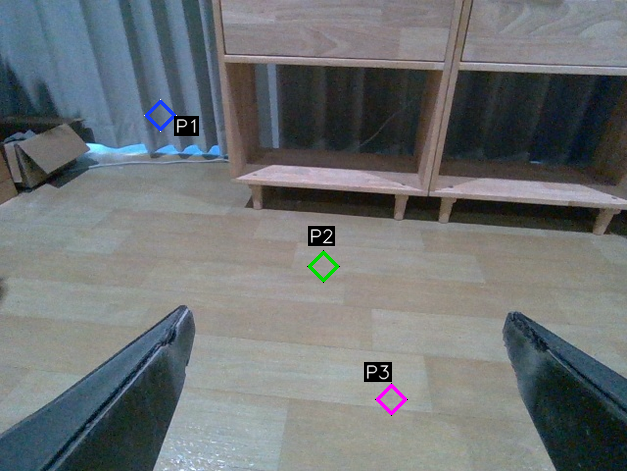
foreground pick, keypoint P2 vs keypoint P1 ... keypoint P2
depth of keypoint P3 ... 0.692 m
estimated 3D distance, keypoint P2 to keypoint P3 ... 0.411 m
